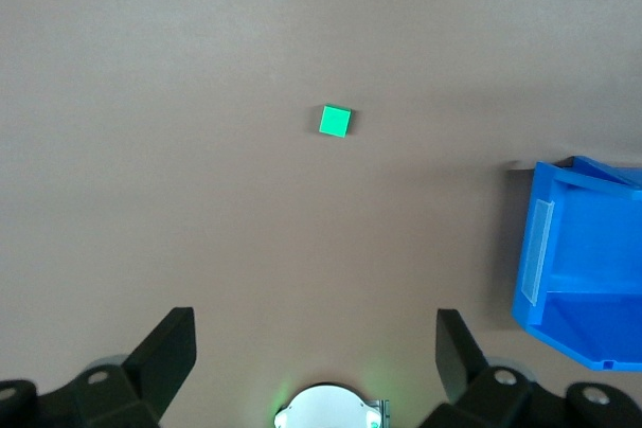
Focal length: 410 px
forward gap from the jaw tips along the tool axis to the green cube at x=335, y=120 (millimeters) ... 395
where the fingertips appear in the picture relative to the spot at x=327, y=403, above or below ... above
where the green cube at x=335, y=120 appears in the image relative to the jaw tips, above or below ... above
